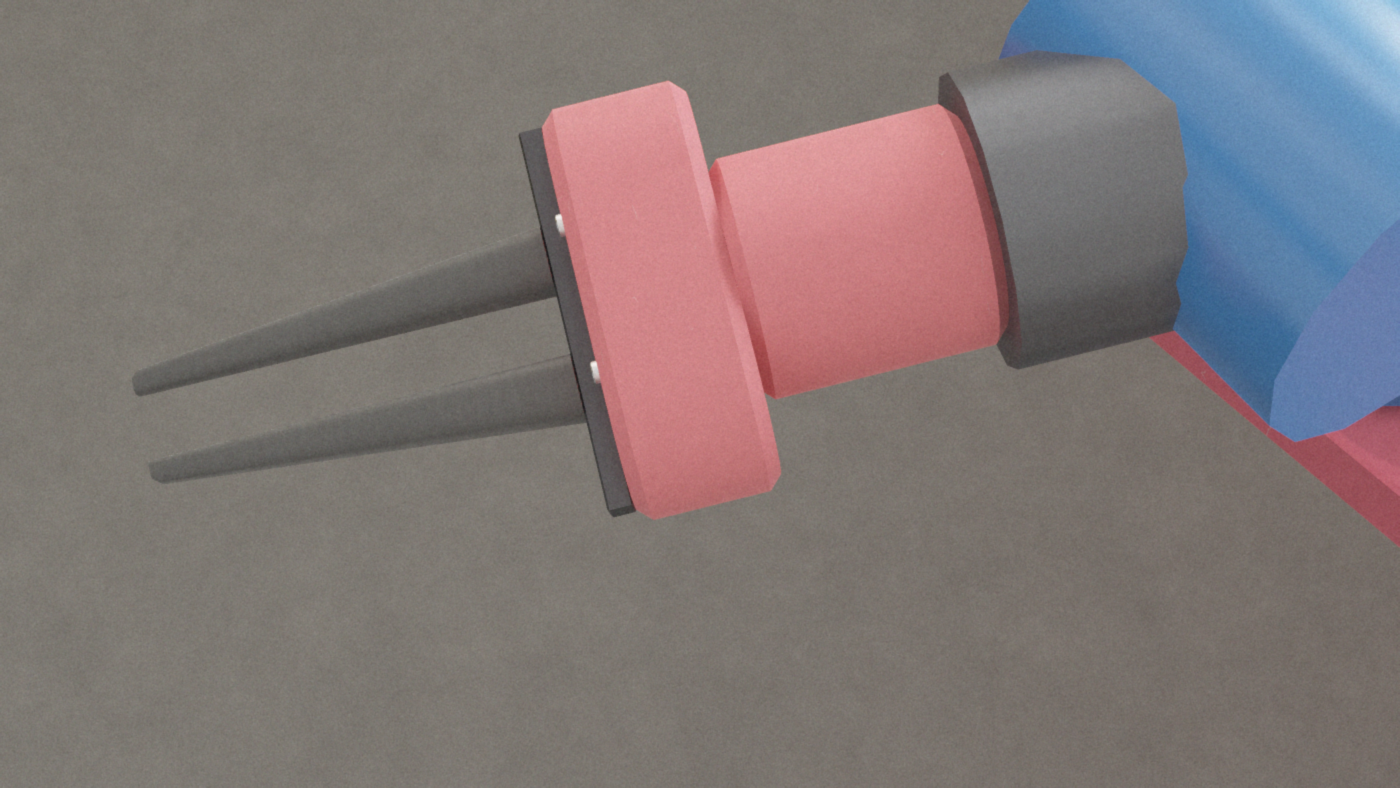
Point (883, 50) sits 2.11m from the camera.
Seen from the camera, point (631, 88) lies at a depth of 2.07m.
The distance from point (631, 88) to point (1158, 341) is 1.24m.
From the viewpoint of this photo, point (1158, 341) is 0.89m away.
